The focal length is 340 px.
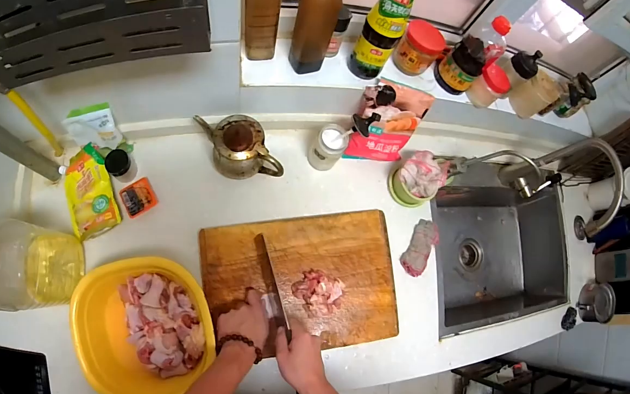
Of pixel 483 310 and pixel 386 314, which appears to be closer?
pixel 386 314

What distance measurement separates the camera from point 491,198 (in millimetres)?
999

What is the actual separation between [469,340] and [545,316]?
35.9 centimetres

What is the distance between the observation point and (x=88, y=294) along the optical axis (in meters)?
0.491

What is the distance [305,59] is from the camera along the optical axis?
58.1 cm

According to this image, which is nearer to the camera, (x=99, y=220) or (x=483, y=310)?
(x=99, y=220)

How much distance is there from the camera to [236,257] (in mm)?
628

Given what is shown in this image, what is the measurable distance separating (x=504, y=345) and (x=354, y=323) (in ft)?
1.643

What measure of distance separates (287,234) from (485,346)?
1.969 feet

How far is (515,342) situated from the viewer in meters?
0.783

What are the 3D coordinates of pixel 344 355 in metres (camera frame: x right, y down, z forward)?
(0.072, 0.330, 0.649)

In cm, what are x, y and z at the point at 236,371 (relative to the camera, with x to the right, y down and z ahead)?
(-11.1, 25.6, 43.4)

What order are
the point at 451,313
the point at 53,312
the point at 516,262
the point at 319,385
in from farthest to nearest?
the point at 516,262 → the point at 451,313 → the point at 53,312 → the point at 319,385

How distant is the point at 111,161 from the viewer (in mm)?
584

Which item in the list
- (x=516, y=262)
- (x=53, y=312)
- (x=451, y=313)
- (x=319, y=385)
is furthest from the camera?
(x=516, y=262)

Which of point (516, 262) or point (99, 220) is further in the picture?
point (516, 262)

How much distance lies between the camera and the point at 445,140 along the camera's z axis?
32.09 inches

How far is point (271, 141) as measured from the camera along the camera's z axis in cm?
73.4

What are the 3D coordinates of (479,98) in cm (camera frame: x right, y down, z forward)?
(37.6, -22.8, 67.1)

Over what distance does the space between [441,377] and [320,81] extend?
1.514 meters

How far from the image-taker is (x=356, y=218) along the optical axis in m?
0.699

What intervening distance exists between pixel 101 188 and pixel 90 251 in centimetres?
13.9

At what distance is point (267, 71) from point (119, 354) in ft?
2.058
